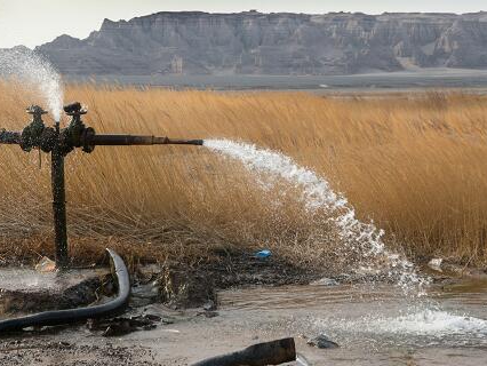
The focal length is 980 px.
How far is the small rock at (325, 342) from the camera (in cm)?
430.1
